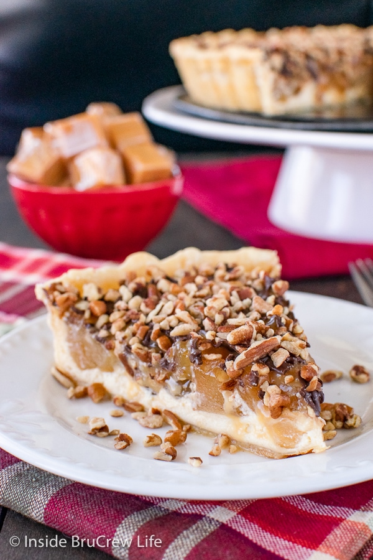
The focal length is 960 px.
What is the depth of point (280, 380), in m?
0.311
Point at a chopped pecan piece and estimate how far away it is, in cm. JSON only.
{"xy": [255, 353], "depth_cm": 31.4}
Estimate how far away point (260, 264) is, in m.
0.380
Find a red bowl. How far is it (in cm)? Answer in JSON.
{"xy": [97, 215], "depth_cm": 46.5}
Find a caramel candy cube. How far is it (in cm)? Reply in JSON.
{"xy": [76, 134], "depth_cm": 48.2}
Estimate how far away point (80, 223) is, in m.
0.468
